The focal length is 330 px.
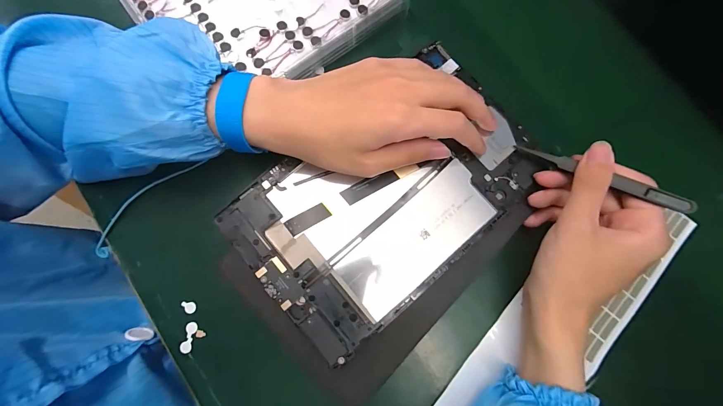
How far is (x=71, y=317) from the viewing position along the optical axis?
0.24m

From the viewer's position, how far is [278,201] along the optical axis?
0.26m

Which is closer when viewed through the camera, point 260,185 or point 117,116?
point 117,116

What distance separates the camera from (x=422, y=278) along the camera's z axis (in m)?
0.25

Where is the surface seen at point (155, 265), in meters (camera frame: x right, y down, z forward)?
(-0.173, 0.053, 0.273)

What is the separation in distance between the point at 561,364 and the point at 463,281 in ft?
0.27

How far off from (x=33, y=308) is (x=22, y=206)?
106 mm

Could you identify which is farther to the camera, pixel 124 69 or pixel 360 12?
pixel 360 12

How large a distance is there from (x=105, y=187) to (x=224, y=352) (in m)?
0.18

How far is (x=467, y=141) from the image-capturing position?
0.771 feet

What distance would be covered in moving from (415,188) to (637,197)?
150mm

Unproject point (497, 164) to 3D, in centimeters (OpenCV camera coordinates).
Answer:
(11.1, -3.2, 26.6)

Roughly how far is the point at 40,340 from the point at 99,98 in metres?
0.16

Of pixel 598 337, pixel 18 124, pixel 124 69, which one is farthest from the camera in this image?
pixel 598 337

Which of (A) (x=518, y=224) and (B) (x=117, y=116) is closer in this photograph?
(B) (x=117, y=116)

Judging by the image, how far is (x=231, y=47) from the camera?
0.28 metres

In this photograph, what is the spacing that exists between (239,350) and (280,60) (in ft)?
0.81

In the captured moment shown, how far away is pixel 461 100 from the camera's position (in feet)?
0.75

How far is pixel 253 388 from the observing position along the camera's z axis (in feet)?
0.84

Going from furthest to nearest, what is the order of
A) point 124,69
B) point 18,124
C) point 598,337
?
point 598,337
point 18,124
point 124,69

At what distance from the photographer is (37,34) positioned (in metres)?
0.24

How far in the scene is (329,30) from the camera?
28.6cm

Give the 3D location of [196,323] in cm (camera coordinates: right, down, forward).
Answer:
(-13.5, 9.9, 26.6)
